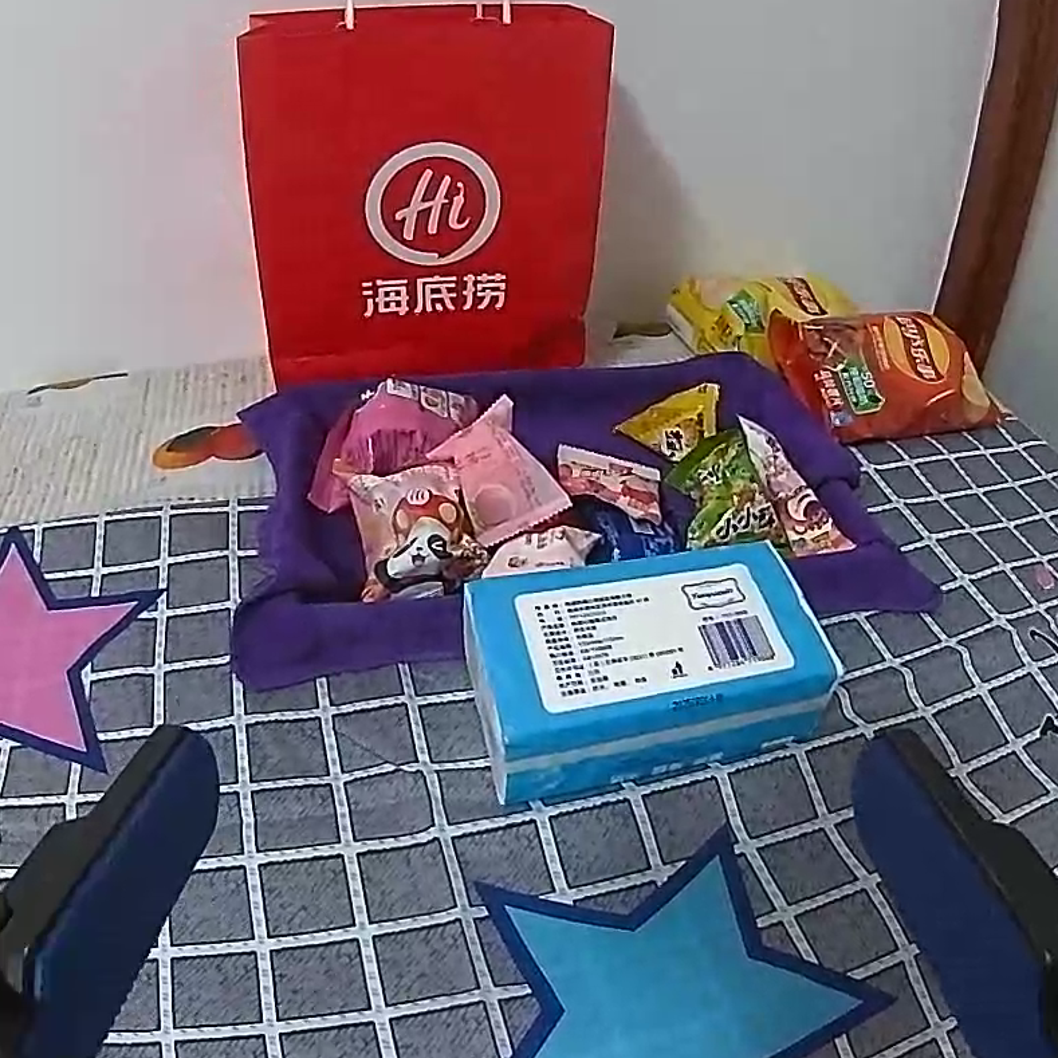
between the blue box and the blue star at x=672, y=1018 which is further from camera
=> the blue box
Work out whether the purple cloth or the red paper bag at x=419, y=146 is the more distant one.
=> the red paper bag
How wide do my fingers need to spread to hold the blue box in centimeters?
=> about 10.0cm
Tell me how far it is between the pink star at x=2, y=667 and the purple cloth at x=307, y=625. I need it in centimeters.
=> about 18.3cm
